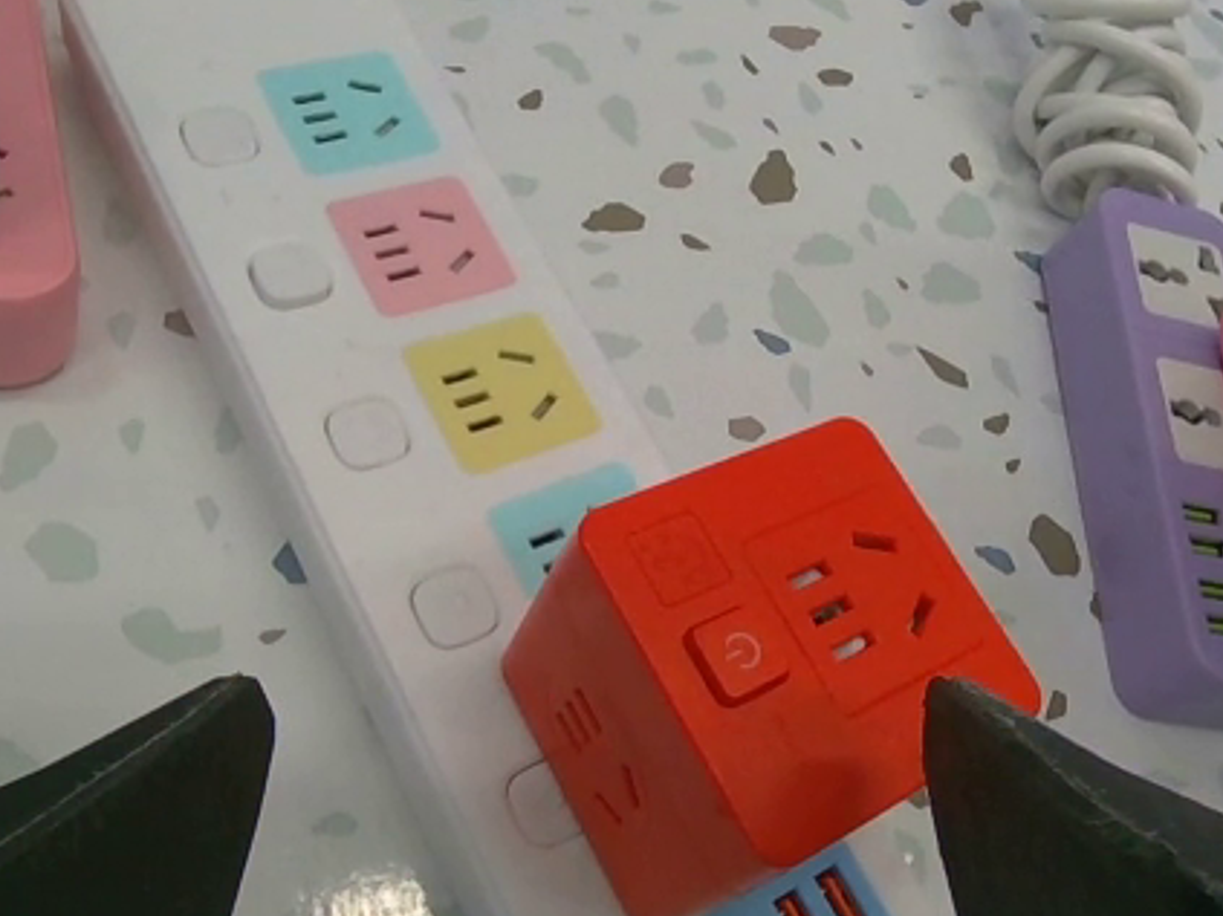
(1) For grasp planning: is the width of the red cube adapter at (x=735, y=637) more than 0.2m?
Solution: no
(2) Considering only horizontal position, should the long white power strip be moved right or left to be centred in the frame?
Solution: right
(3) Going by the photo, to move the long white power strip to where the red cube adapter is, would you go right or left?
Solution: right
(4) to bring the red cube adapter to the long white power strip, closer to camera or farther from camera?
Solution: farther
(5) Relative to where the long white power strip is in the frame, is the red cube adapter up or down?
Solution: down
